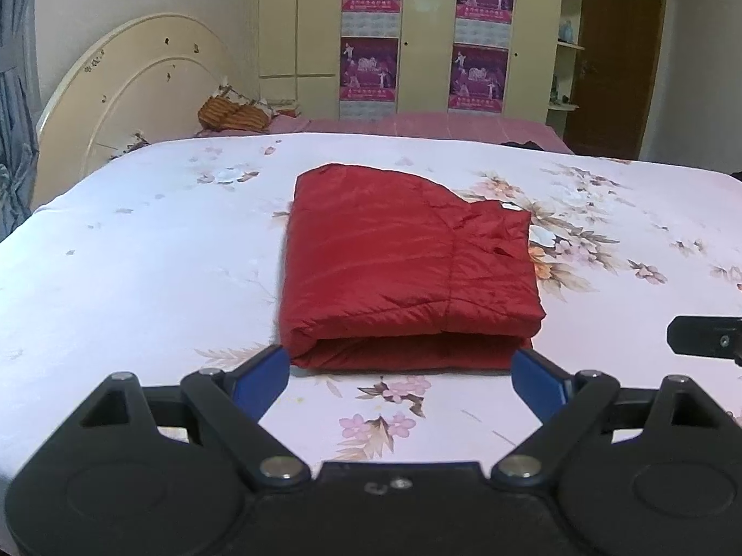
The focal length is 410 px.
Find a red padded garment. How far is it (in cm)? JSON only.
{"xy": [406, 268], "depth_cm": 33.4}
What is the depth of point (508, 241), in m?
0.41
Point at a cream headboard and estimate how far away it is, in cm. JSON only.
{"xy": [135, 89], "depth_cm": 117.5}
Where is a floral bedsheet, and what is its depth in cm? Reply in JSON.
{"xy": [140, 279], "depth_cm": 40.4}
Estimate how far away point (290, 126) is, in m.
2.05
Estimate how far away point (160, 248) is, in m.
0.46
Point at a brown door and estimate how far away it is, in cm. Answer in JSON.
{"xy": [613, 51], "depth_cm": 278.4}
